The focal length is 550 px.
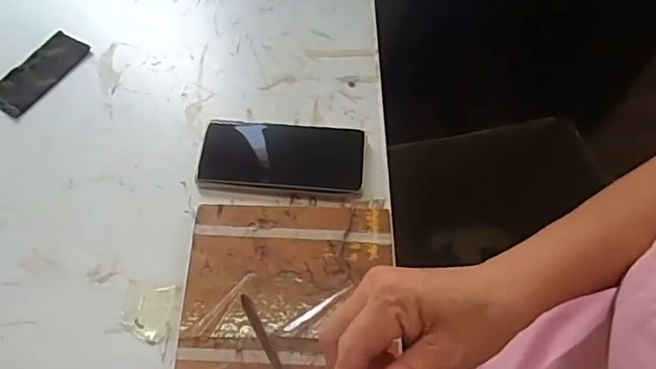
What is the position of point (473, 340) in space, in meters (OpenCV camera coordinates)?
(0.074, 0.079, 0.293)

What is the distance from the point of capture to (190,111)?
22.68 inches

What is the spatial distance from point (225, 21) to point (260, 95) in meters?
0.119

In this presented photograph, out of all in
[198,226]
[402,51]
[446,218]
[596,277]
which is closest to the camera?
[596,277]

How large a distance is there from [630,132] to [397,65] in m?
0.458

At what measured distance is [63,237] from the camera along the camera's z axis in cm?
49.7

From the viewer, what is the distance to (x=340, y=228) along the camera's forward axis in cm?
50.1

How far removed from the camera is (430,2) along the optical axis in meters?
1.007

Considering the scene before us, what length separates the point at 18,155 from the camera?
0.541 metres

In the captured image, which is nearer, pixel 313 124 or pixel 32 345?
pixel 32 345

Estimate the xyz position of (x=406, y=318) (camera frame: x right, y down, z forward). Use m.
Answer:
(0.039, 0.068, 0.287)

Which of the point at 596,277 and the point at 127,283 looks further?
the point at 127,283

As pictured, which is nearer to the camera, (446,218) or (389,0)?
(389,0)

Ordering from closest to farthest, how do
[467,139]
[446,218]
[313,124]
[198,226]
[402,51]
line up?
1. [198,226]
2. [313,124]
3. [467,139]
4. [402,51]
5. [446,218]

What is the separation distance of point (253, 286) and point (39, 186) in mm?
246

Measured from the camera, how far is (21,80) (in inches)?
23.02

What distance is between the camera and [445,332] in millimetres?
289

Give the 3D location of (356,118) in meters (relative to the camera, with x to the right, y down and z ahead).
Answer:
(0.029, -0.070, 0.576)

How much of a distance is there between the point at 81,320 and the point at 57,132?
0.204 meters

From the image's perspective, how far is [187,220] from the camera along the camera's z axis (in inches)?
19.88

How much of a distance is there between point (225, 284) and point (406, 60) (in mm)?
790

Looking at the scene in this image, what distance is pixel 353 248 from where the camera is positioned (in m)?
0.493

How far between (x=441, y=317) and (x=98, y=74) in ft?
1.580
